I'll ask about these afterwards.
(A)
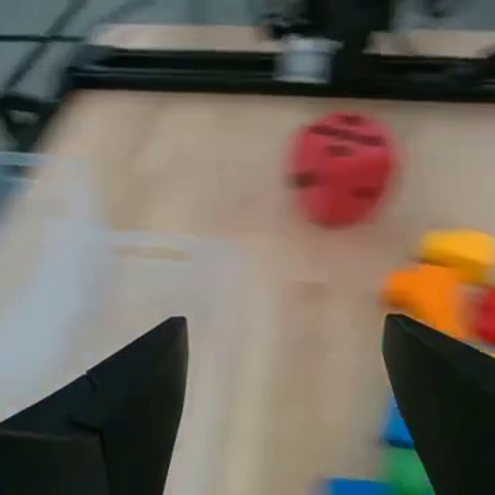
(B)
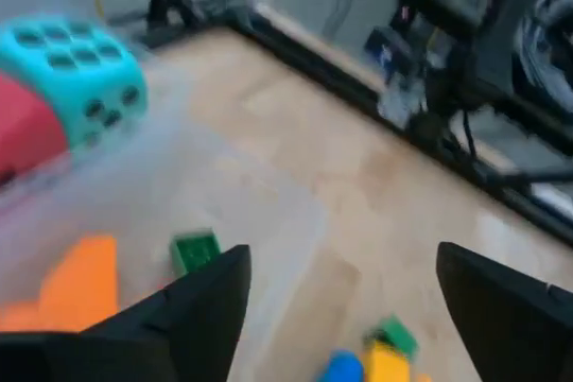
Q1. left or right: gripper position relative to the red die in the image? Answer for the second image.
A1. Right.

